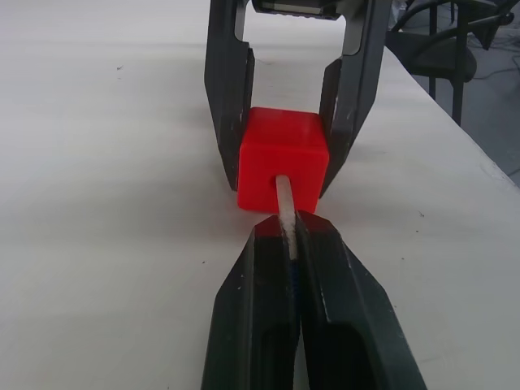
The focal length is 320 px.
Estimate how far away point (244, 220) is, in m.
0.11
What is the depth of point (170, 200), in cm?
11.8
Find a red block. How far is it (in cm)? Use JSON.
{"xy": [282, 158], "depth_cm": 10.2}
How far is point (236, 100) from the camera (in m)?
0.10
